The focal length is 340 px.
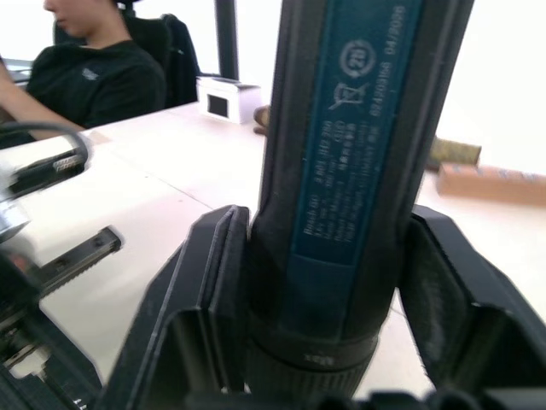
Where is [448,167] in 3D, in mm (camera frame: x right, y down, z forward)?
(240, -46, 451)

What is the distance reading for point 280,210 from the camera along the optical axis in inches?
2.80

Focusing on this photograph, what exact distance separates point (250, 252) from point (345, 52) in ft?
0.157

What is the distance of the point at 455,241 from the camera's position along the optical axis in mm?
68

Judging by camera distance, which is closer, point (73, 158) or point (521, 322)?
point (521, 322)

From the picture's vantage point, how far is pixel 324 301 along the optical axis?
0.245 feet

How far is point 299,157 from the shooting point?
0.066 m

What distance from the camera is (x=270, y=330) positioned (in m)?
0.082

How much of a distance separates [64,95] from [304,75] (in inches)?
38.09

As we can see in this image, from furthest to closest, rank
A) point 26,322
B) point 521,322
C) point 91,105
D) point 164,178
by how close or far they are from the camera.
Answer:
point 91,105, point 164,178, point 26,322, point 521,322

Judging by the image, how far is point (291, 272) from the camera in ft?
0.242

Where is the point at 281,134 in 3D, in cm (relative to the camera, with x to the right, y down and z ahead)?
(0.2, -1.3, 6.7)

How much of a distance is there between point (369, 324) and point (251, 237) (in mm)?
35

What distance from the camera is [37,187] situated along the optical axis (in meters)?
0.132

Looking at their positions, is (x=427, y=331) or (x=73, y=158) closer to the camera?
(x=427, y=331)

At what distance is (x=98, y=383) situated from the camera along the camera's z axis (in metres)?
0.115

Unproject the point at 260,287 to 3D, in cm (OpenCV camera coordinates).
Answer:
(-0.3, 2.1, 8.0)

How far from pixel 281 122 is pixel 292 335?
0.162 feet

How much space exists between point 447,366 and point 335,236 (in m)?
0.032

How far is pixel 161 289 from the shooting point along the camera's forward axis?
62mm

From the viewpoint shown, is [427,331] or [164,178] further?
[164,178]

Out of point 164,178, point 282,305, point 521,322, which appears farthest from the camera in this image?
point 164,178

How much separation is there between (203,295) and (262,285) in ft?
0.076
